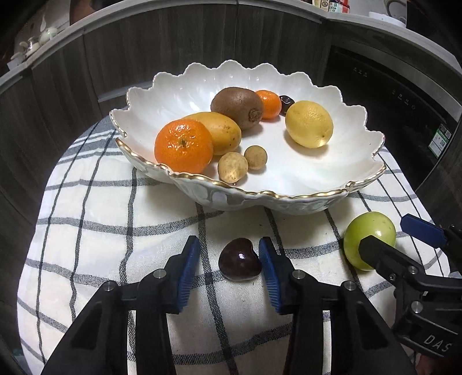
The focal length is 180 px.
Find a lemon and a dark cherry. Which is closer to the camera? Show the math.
Lemon: pixel (309, 123), depth ≈ 15.7 cm
Dark cherry: pixel (239, 264), depth ≈ 10.0 cm
Depths: 10.0 < 15.7
Closer to the camera: dark cherry
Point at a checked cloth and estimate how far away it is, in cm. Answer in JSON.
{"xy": [101, 230], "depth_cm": 12.4}
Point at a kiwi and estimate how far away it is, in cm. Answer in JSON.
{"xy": [237, 104], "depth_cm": 16.8}
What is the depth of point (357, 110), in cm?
15.9
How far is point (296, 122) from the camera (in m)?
0.17
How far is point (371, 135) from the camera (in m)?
0.13
